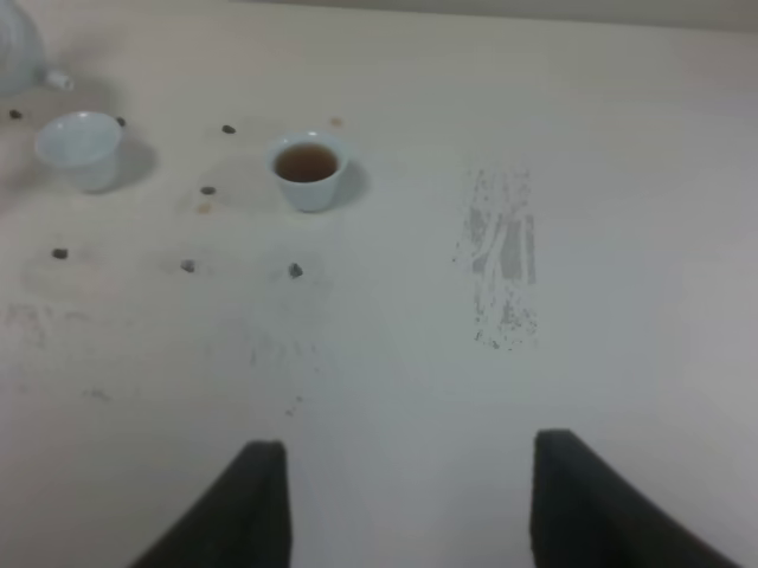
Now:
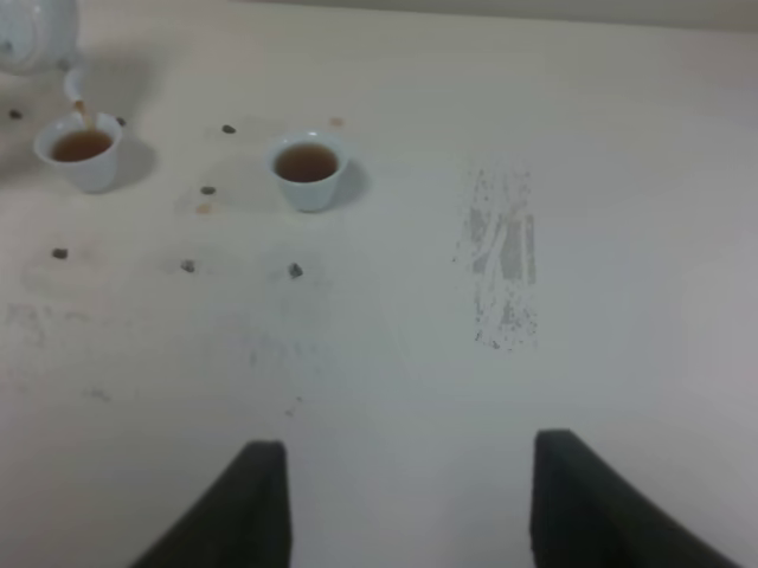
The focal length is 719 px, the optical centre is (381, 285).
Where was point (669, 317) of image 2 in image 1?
[669, 317]
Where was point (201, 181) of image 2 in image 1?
[202, 181]
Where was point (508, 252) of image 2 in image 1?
[508, 252]
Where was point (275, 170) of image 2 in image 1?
[275, 171]
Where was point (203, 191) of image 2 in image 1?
[203, 191]
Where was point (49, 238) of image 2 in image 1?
[49, 238]
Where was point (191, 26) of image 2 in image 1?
[191, 26]
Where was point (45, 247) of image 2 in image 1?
[45, 248]
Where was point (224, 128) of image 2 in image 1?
[224, 128]
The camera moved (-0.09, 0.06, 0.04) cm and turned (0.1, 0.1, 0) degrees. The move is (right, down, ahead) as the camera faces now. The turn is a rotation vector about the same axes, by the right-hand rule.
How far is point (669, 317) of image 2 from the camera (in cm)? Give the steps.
Same point in image 1: (669, 317)
Lens distortion: small
Without the rotation = (669, 317) rotated by (-0.1, -0.1, 0) degrees = (668, 318)
Shift in x = 668 - 669 = -1 px, too small to triangulate
Estimated depth ≈ 46.6 cm
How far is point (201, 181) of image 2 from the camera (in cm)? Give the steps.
Same point in image 1: (202, 181)
Lens distortion: small
Without the rotation = (202, 181) rotated by (-0.1, -0.1, 0) degrees = (201, 182)
Shift in y = 182 - 181 = 1 px, too small to triangulate
Estimated depth ≈ 53.6 cm
